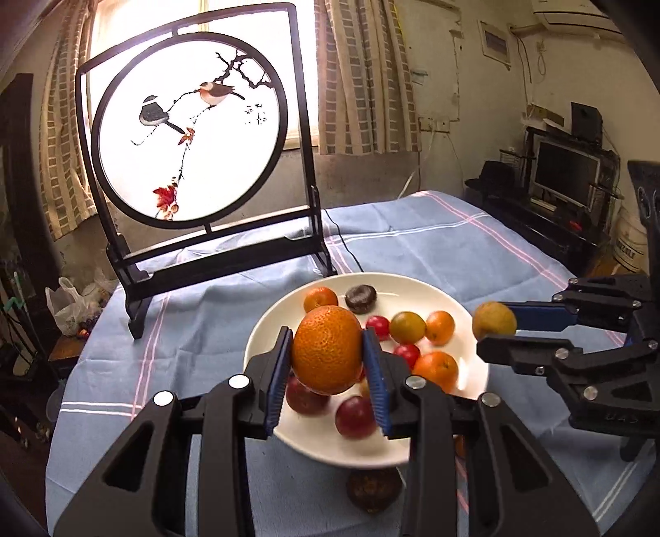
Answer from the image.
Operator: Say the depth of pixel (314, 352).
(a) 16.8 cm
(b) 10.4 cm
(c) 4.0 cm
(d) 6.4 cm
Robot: b
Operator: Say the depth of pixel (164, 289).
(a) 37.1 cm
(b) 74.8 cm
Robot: a
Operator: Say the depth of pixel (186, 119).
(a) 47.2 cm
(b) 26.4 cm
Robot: b
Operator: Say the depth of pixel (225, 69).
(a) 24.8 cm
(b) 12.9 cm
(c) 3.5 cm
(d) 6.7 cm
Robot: a
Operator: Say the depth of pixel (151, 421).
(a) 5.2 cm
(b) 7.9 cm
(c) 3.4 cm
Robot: a
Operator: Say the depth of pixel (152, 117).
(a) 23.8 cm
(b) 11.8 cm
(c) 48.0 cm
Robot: a
